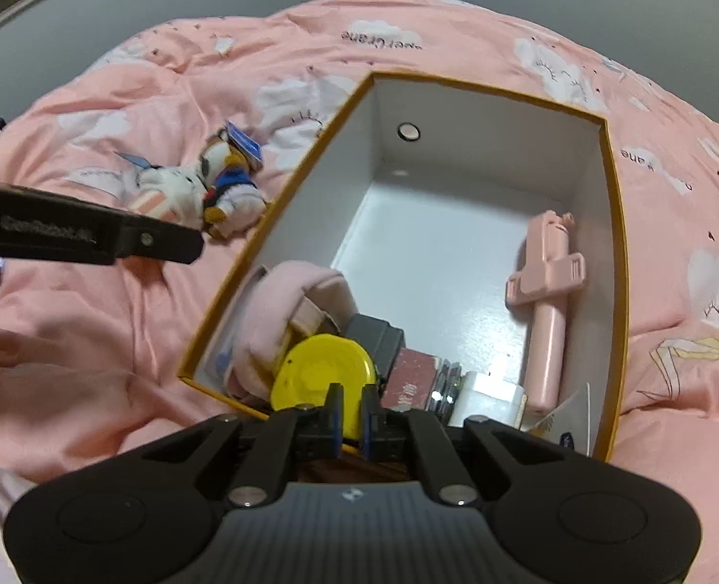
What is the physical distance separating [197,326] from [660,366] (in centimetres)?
35.7

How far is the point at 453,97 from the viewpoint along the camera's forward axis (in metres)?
0.279

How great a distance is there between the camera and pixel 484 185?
0.343 m

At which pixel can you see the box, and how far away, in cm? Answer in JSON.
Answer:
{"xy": [616, 224], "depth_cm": 18.3}

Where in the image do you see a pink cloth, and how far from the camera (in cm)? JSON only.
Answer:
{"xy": [274, 311], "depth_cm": 17.3}

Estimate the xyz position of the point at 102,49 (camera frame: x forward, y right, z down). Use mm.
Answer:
(861, -980, -952)

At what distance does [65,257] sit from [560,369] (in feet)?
0.949

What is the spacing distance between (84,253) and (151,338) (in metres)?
0.206

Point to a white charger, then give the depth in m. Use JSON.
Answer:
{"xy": [492, 392], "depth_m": 0.162}

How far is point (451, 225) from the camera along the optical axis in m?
0.323

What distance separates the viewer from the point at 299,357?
0.163 meters

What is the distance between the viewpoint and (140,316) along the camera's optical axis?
27.4 cm

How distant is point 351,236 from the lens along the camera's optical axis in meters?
0.335

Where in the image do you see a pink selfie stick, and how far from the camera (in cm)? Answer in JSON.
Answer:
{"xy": [551, 311], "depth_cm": 24.7}

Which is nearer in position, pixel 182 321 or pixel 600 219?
pixel 600 219

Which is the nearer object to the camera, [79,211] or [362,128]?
[79,211]

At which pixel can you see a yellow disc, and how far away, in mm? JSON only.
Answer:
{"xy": [311, 368], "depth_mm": 155}

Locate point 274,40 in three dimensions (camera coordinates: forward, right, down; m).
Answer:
(0.534, -0.157, -0.471)

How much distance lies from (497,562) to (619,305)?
174 mm

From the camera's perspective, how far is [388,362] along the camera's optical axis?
18.4 centimetres

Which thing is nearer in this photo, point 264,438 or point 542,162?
point 264,438

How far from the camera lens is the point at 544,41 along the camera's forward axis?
59.5 cm
